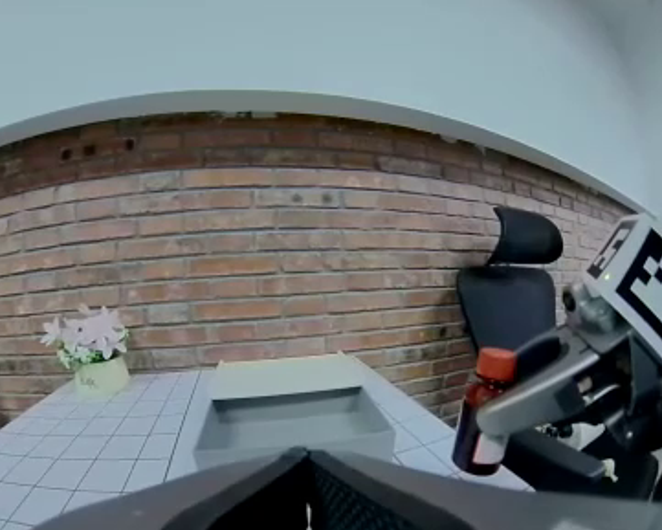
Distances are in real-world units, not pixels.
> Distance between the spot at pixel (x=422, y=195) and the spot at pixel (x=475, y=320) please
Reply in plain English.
The straight-line distance between the spot at pixel (x=422, y=195) and the spot at pixel (x=475, y=320) is 41.3 centimeters.
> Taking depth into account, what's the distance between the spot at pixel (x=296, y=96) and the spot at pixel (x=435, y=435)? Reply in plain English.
In the real scene, the spot at pixel (x=296, y=96) and the spot at pixel (x=435, y=435) are separated by 75.7 centimeters, point to point.
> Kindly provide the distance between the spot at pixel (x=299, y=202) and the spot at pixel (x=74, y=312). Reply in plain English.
The distance of the spot at pixel (x=299, y=202) from the spot at pixel (x=74, y=312) is about 68.6 centimeters.
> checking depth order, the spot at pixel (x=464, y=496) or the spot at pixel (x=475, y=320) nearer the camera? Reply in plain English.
Of the spot at pixel (x=475, y=320) and the spot at pixel (x=464, y=496), the one nearer the lens is the spot at pixel (x=464, y=496).
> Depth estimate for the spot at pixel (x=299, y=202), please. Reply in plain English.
The spot at pixel (x=299, y=202) lies at roughly 75.3 centimeters from the camera.
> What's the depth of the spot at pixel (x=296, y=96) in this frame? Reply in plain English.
Judging by eye, the spot at pixel (x=296, y=96) is 63.7 centimeters from the camera.
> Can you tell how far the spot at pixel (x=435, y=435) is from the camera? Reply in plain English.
Measured from the camera, the spot at pixel (x=435, y=435) is 35.6 centimeters away.
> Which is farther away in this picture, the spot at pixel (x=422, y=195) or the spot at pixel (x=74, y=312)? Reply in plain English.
Looking at the spot at pixel (x=422, y=195) and the spot at pixel (x=74, y=312), the one further back is the spot at pixel (x=422, y=195).
